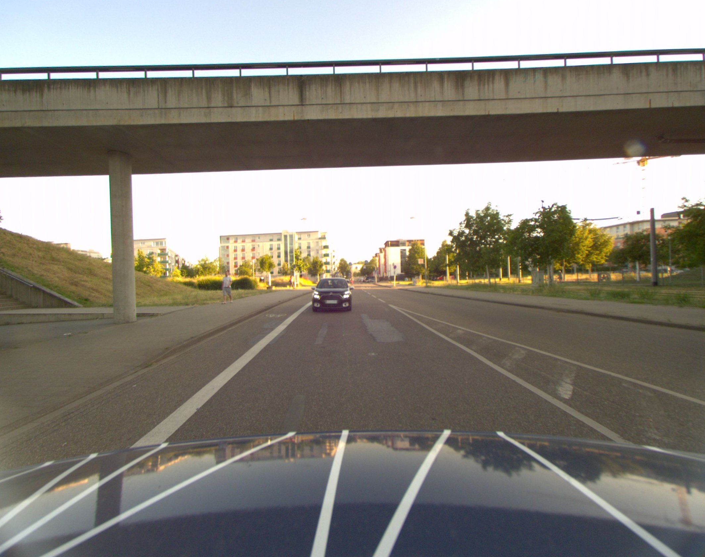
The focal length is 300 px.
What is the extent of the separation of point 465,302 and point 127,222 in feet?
54.6

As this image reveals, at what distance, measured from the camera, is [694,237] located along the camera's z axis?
24.0 m

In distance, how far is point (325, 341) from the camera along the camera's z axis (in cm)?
764

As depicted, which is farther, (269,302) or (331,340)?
(269,302)

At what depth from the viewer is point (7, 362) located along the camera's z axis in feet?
18.8

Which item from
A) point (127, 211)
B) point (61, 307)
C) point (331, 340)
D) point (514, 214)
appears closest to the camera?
point (331, 340)

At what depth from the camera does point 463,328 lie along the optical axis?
924 cm

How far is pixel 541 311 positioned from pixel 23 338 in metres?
18.3

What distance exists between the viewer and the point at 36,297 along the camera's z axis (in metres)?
14.1

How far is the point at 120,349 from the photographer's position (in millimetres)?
6583

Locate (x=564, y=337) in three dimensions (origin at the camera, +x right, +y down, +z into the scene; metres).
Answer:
(5.43, 1.51, 7.82)

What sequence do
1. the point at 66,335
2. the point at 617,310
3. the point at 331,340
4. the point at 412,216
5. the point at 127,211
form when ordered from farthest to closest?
1. the point at 412,216
2. the point at 617,310
3. the point at 127,211
4. the point at 66,335
5. the point at 331,340

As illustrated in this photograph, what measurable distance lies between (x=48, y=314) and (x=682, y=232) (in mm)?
39911

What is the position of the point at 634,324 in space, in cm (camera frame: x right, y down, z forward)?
(882, 144, 961)

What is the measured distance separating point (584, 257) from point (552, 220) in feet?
116

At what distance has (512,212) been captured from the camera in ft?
89.8

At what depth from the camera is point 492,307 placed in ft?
50.0

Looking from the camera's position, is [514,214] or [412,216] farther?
[412,216]

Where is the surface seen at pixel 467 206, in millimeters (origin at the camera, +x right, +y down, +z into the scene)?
(10818, -6710, 28584)

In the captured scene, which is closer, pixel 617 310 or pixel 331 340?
pixel 331 340

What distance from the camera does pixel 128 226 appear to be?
9.63 m

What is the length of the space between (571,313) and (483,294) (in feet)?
32.1

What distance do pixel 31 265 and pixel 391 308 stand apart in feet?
66.7
